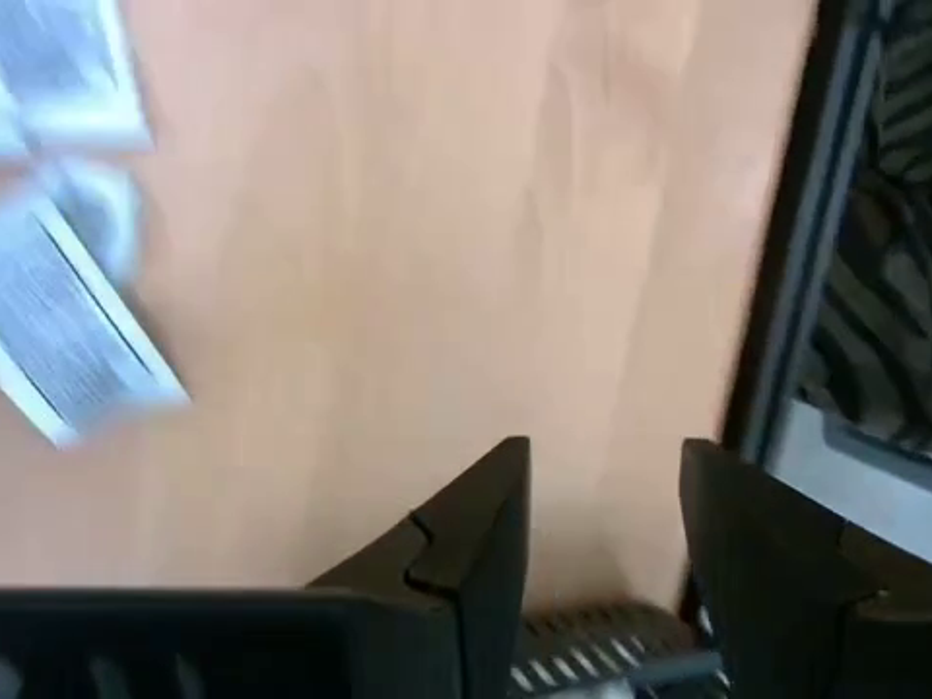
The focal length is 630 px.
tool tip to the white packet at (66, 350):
15.0 cm.
